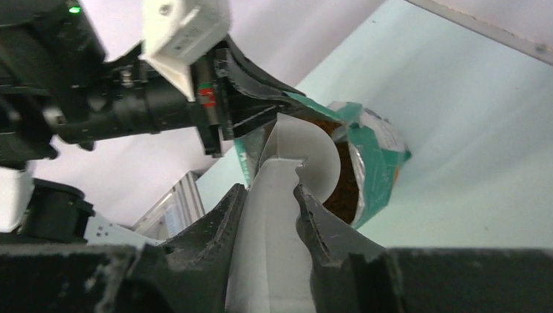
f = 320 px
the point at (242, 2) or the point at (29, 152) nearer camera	point at (29, 152)
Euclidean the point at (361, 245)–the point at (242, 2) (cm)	70.1
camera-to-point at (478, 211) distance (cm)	47.3
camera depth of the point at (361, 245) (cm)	7.8
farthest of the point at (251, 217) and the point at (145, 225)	point at (145, 225)
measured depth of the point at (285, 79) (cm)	85.6
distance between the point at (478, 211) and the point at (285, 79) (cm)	55.4
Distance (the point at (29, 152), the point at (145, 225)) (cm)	77.2
